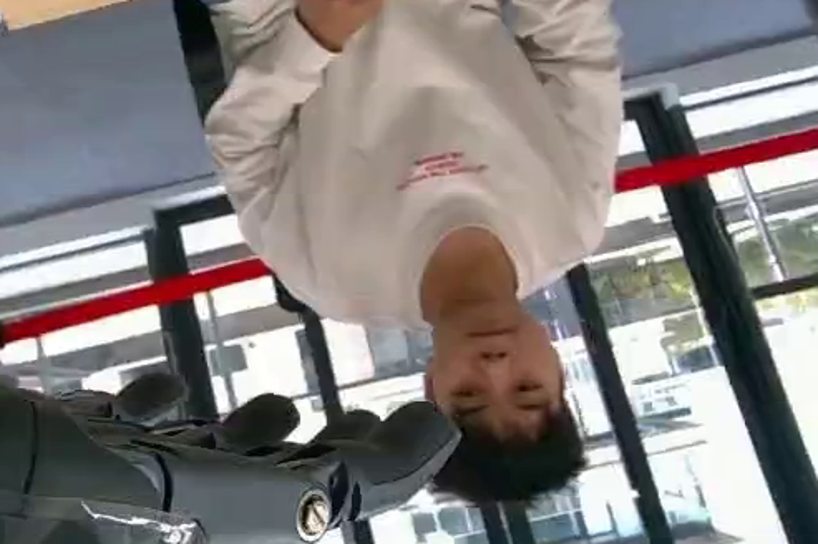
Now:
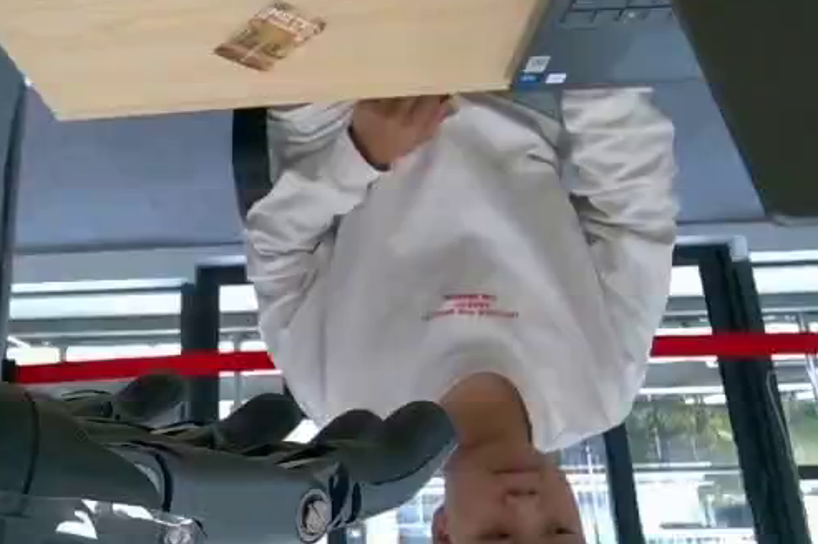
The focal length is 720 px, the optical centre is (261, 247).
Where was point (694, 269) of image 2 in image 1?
[632, 123]
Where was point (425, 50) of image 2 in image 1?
out of view
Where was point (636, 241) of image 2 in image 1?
[585, 72]
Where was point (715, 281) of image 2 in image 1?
[654, 130]
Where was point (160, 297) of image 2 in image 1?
[124, 250]
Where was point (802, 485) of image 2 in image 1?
[757, 307]
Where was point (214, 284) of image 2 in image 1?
[175, 225]
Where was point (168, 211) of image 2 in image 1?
[115, 159]
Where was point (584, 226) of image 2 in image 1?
[535, 67]
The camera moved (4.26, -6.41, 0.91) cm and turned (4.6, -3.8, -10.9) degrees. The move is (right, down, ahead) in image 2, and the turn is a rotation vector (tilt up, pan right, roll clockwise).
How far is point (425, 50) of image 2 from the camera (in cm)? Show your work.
Match in image 1: out of view, so can't triangulate
Depth by eye ~ 59.5 cm
